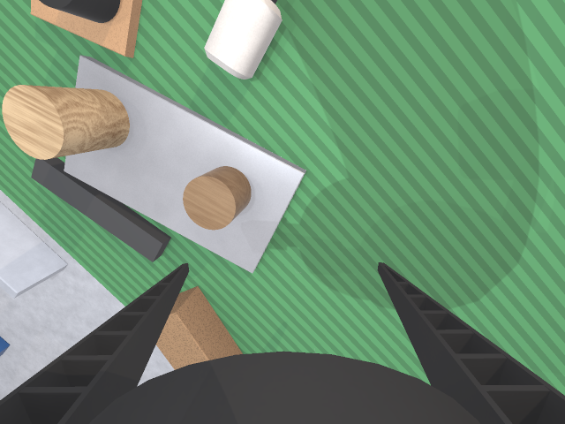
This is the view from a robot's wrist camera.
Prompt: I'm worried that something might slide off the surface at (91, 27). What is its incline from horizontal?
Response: ~0°.

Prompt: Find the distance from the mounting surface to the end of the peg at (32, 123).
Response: ~49 millimeters.

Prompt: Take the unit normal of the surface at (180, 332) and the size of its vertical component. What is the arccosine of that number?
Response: ~0°.

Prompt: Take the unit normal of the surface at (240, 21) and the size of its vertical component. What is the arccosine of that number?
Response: ~0°.

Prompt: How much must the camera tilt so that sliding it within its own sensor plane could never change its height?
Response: ~24°.

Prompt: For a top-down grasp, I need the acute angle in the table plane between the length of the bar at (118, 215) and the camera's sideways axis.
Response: ~34°.

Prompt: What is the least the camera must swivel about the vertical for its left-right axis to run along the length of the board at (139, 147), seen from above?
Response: ~25°.

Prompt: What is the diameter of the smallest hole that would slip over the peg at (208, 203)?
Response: ~33 millimeters.

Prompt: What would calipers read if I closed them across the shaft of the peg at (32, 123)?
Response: ~37 millimeters.

